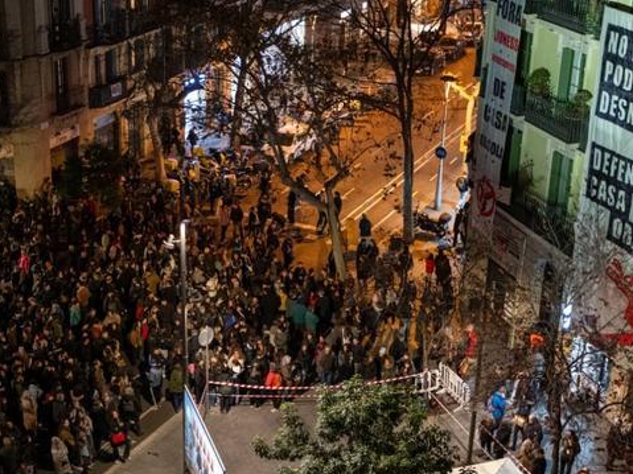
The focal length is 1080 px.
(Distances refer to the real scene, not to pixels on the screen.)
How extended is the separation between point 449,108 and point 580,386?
3239cm

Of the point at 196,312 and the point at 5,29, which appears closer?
the point at 196,312

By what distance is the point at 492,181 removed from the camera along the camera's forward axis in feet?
93.1

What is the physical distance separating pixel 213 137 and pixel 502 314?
2074 cm

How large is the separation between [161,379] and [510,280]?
9385mm

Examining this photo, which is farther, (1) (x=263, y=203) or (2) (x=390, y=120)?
(2) (x=390, y=120)

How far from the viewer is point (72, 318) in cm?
2570

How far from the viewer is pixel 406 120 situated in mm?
32934

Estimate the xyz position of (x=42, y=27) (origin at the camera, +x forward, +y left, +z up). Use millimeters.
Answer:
(36691, 9507, 7363)

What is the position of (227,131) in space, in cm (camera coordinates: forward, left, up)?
(3758, 310, 369)

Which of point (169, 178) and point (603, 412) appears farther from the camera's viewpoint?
point (169, 178)

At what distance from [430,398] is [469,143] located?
60.8 ft

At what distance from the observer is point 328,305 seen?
27193mm

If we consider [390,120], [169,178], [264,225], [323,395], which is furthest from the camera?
[390,120]

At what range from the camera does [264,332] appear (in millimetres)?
26469

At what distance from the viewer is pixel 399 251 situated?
33708mm

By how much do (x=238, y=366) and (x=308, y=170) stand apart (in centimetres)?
1790

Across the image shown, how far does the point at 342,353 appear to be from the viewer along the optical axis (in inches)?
987

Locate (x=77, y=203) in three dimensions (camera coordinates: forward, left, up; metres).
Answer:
(35.36, 7.98, 1.11)

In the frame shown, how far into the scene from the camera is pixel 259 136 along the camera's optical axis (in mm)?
35278

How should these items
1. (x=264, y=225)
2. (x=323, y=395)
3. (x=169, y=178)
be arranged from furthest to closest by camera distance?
(x=169, y=178) → (x=264, y=225) → (x=323, y=395)

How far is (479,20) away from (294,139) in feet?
102

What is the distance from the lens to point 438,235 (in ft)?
118
